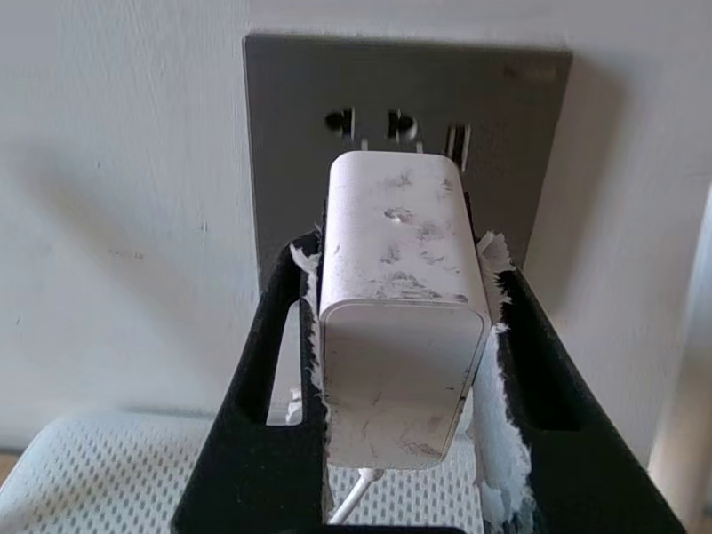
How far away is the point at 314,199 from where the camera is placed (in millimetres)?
190

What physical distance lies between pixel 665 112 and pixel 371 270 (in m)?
0.129

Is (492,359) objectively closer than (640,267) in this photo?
Yes

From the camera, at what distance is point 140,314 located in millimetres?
228

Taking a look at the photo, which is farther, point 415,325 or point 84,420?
point 84,420

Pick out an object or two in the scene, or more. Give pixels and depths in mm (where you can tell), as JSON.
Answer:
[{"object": "adapter", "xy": [399, 306], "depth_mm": 96}, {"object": "router", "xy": [127, 502], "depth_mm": 218}, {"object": "thin white cord", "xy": [352, 498]}, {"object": "socket", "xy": [407, 101], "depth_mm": 173}]

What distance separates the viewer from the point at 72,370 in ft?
0.805

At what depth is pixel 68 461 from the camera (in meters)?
0.232

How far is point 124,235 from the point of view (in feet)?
0.690

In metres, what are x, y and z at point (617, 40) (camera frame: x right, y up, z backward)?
(0.075, 0.065, -0.169)

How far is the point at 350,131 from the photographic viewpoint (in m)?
0.179

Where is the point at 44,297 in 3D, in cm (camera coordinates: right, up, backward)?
(-12.4, -1.2, -22.6)

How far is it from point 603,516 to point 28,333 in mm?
235

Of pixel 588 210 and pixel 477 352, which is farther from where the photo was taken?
pixel 588 210

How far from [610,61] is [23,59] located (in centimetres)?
18.0

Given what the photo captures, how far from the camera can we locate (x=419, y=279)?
0.100 metres

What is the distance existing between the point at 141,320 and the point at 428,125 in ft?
0.447

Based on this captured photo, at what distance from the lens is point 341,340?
0.330 feet
